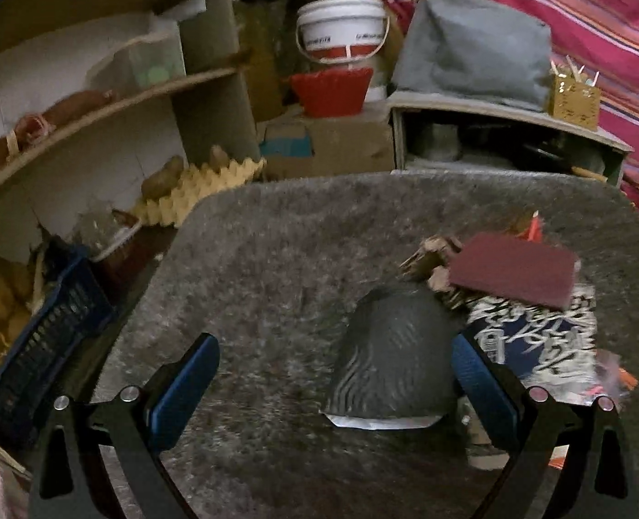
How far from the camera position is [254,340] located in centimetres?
20.4

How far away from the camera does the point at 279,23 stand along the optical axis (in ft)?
2.39

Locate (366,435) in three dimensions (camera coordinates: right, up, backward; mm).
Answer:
(26, -102, -140)

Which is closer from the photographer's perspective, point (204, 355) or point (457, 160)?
point (204, 355)

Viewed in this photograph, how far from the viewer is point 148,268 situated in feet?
1.53

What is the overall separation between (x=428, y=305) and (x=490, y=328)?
0.124 ft

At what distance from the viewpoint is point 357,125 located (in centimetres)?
59.4

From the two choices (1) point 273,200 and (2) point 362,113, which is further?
(2) point 362,113

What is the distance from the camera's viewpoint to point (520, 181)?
32.3cm

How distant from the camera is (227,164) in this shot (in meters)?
0.70

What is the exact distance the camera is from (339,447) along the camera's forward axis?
5.36 inches

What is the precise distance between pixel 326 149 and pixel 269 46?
0.44 meters

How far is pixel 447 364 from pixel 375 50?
3.016 ft

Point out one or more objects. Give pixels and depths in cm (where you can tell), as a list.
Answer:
- egg tray (195, 185): 64.2 cm
- grey cushion (470, 43): 51.7 cm
- red bowl (330, 88): 61.3 cm
- blue crate (34, 353)
- dark grey ribbed wrapper (389, 359): 13.0 cm
- black-and-white printed snack bag (539, 336): 10.9 cm

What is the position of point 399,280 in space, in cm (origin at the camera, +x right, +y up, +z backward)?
(6.7, -1.7, -23.0)

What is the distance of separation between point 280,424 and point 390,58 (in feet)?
3.36

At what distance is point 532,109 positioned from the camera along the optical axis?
54.1cm

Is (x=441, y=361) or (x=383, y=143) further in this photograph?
(x=383, y=143)
